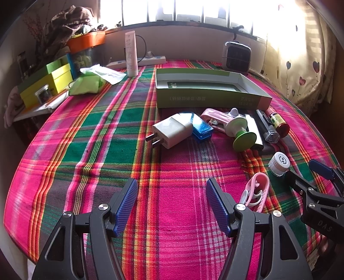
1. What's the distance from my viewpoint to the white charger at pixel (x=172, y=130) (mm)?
148 mm, roughly.
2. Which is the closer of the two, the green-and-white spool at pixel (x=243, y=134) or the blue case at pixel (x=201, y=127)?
That would be the green-and-white spool.
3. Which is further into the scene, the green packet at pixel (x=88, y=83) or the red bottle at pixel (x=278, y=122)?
The green packet is the more distant one.
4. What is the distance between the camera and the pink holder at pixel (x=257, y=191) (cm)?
The depth is 10.6 cm.
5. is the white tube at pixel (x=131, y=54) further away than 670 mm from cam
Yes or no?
No
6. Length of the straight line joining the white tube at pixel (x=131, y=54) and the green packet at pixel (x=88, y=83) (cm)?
14.7 cm or so.
